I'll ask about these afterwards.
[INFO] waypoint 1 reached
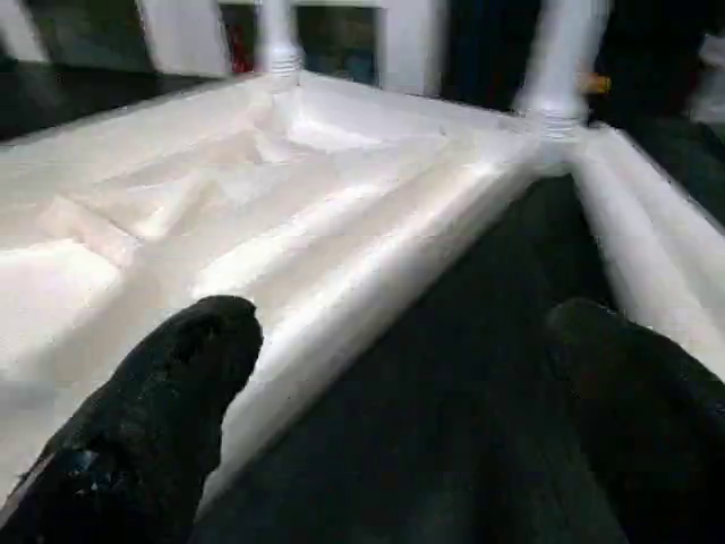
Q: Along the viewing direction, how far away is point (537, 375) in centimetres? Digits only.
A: 21.7
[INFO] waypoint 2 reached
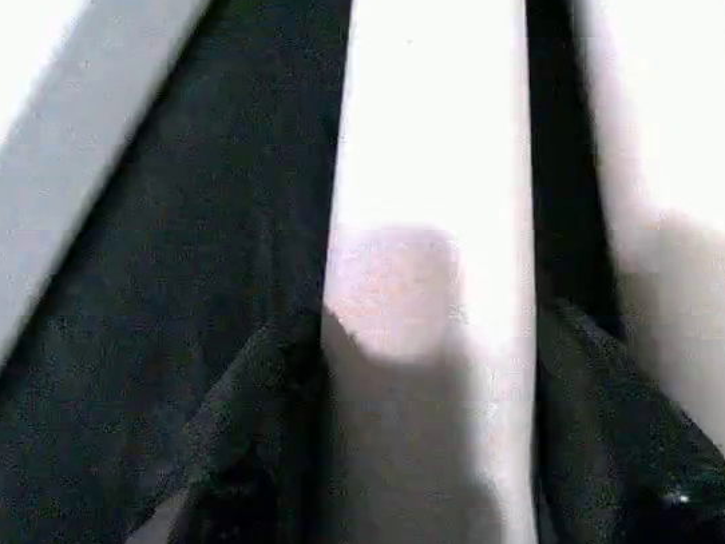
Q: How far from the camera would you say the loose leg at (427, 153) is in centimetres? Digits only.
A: 9.2
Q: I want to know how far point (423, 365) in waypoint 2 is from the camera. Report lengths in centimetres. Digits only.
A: 8.2
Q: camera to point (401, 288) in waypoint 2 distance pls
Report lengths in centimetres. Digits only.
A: 8.6
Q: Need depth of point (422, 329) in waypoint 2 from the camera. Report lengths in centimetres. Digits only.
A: 8.4
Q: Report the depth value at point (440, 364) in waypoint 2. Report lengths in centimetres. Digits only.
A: 8.2
